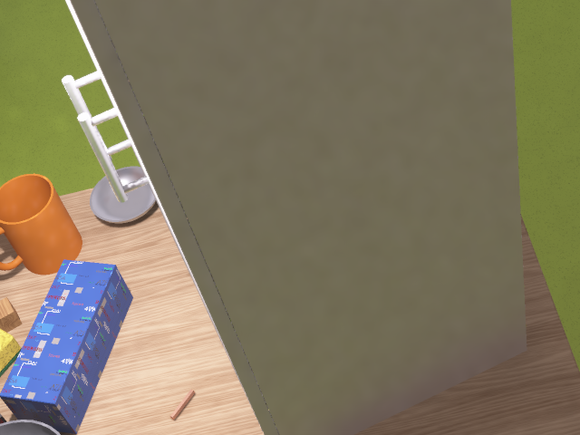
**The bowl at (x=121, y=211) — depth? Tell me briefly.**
From where the picture was taken, the bowl at (x=121, y=211) is about 1441 mm away.

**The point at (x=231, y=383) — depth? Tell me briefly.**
From where the picture was taken, the point at (x=231, y=383) is about 1233 mm away.

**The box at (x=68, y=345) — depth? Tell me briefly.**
From where the picture was taken, the box at (x=68, y=345) is about 1224 mm away.

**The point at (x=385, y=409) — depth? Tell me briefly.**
From where the picture was taken, the point at (x=385, y=409) is about 1149 mm away.

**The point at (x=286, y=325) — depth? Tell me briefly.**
From where the picture was taken, the point at (x=286, y=325) is about 975 mm away.

